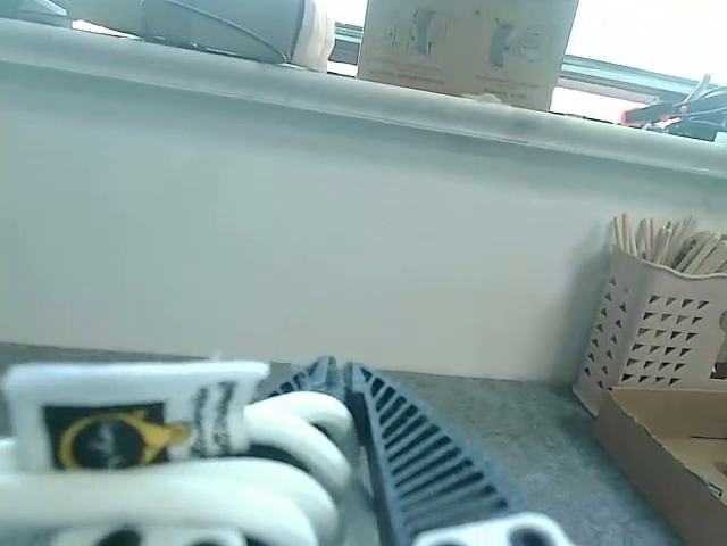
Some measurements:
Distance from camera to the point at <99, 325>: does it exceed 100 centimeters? no
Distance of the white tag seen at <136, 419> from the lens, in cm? Somewhere near 7.8 centimeters.
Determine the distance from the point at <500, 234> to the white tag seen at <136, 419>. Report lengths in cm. I get 51.4 centimeters.
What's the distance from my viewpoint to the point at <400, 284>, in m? Looks like 0.553 meters.
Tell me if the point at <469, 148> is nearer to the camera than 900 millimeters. yes
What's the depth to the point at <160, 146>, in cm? About 46.5 centimeters.
